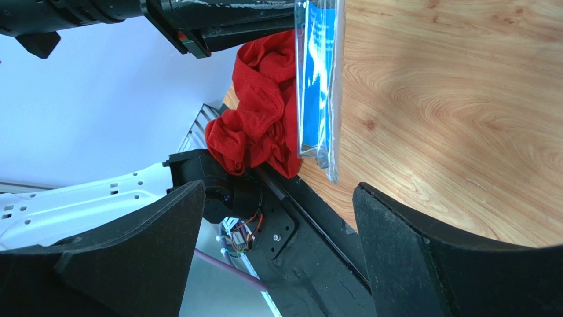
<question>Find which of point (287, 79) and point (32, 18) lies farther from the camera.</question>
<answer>point (287, 79)</answer>
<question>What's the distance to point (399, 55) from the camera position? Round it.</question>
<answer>about 35 centimetres</answer>
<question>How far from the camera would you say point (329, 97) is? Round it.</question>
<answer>about 13 centimetres</answer>
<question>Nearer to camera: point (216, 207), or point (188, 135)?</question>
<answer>point (216, 207)</answer>
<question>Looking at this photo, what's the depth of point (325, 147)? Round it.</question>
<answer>about 13 centimetres</answer>
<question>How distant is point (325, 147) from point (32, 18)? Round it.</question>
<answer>about 19 centimetres</answer>
